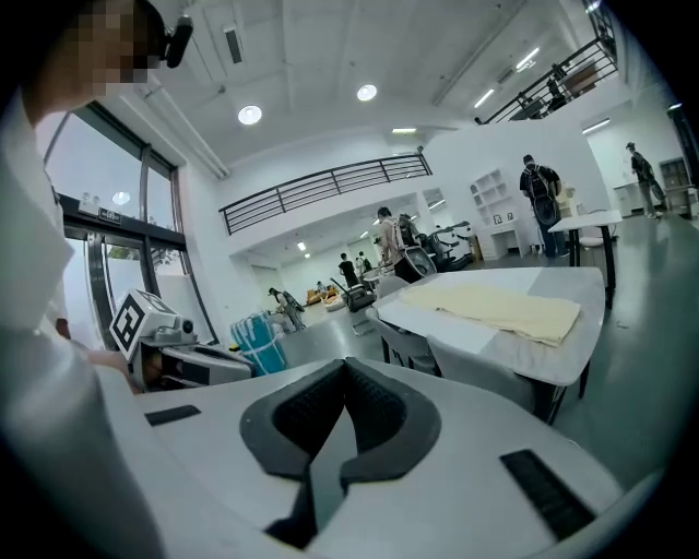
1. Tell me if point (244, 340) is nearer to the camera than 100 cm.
no
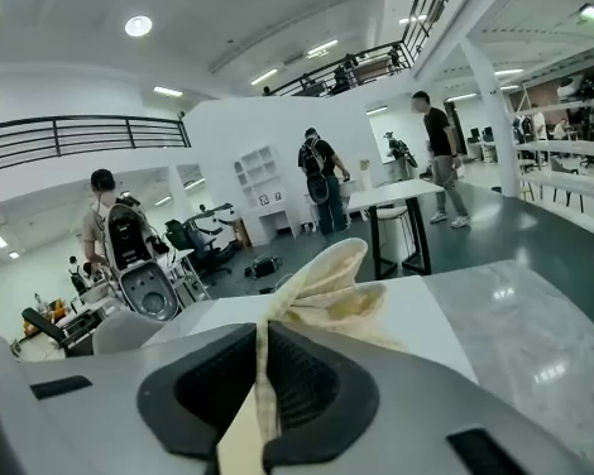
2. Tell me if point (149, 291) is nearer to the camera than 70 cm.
no
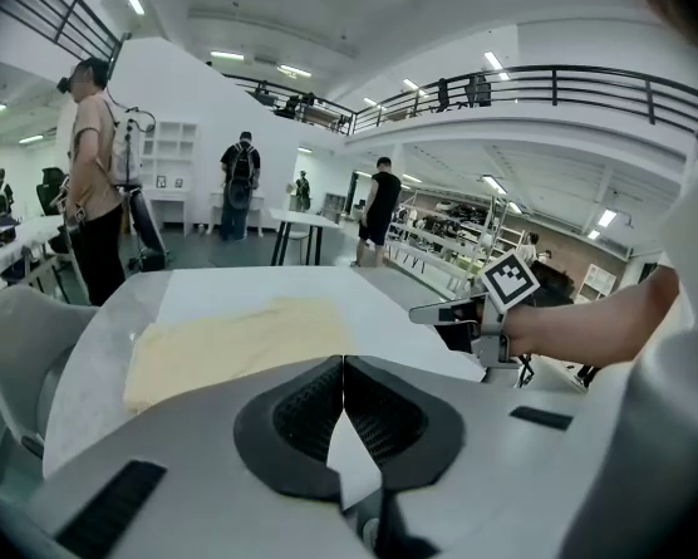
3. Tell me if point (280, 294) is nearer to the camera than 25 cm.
no
